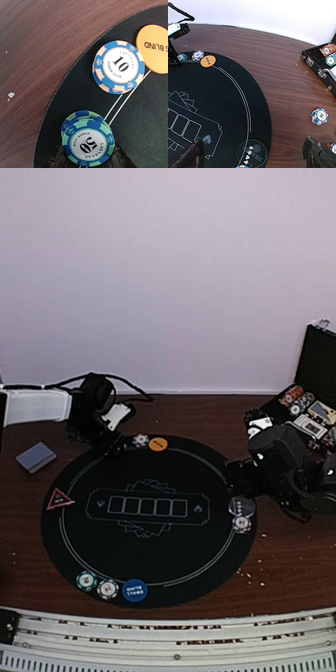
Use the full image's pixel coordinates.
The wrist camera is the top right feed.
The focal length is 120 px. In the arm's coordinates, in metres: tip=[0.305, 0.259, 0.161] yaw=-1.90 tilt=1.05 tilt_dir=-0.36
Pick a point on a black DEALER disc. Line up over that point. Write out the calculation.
Black DEALER disc: at (252, 154)
Spot straight below the gripper: (251, 153)
Offset right in the image: about 0.001 m
Offset up in the image: about -0.001 m
Image right, in the arm's axes = (cos(yaw), sin(yaw)) = (cos(-1.90), sin(-1.90)) = (-0.323, -0.946)
Image up, in the arm's axes = (-sin(yaw), cos(yaw)) = (0.946, -0.323)
Move = offset right * image right + offset up * image up = 0.001 * (-0.323, -0.946) + (-0.001) * (0.946, -0.323) = (-0.001, -0.001) m
Target = tip + move = (0.305, 0.259) + (-0.001, -0.001) = (0.304, 0.258) m
Length of the move = sqrt((-0.001)^2 + (-0.001)^2) = 0.001 m
Lined up already (within 0.02 m)? 0.001 < 0.02, so yes
